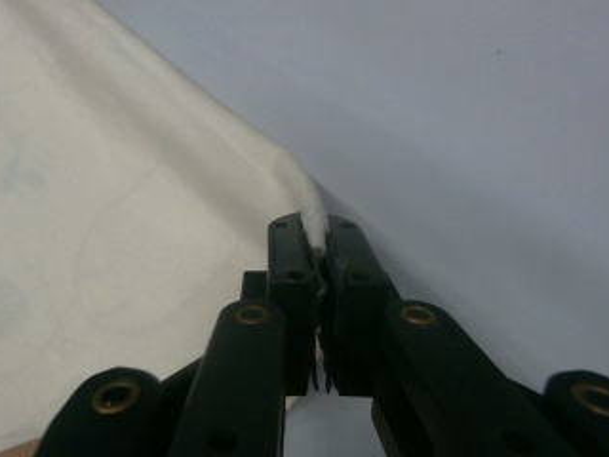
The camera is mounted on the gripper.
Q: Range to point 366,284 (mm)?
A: Roughly 76 millimeters from the viewpoint.
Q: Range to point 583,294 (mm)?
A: Roughly 134 millimeters from the viewpoint.
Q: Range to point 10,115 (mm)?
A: Roughly 165 millimeters from the viewpoint.
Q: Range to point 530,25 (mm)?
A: Roughly 185 millimeters from the viewpoint.
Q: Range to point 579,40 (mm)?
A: Roughly 181 millimeters from the viewpoint.
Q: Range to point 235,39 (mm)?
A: Roughly 190 millimeters from the viewpoint.
